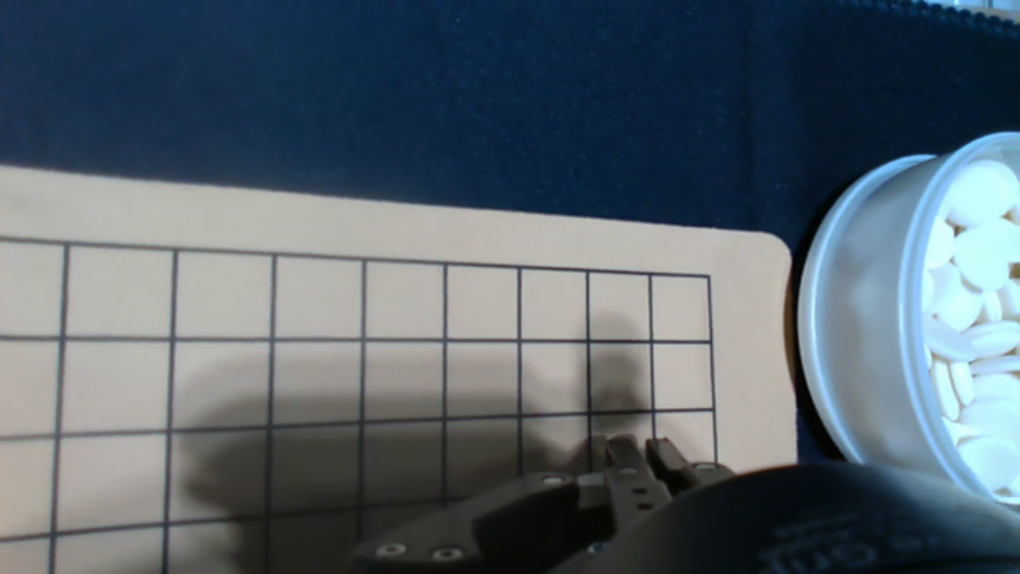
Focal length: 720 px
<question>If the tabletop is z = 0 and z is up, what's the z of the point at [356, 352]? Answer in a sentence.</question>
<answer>It's 0.0 centimeters up.</answer>
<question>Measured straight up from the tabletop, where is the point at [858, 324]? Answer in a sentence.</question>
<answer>Its height is 3.4 centimeters.</answer>
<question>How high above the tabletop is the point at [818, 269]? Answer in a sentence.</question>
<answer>Its height is 1.6 centimeters.</answer>
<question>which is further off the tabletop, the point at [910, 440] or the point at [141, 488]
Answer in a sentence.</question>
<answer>The point at [910, 440] is higher.</answer>
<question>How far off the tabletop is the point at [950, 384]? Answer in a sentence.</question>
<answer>It's 4.1 centimeters up.</answer>
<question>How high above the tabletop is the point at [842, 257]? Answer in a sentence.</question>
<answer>Its height is 2.4 centimeters.</answer>
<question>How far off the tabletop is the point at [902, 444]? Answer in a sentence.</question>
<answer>It's 3.8 centimeters up.</answer>
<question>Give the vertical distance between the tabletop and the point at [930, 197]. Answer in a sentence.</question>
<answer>It's 5.1 centimeters up.</answer>
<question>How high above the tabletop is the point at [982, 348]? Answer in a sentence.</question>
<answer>It's 3.9 centimeters up.</answer>
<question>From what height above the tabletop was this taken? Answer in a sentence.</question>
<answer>It's 20.3 centimeters up.</answer>
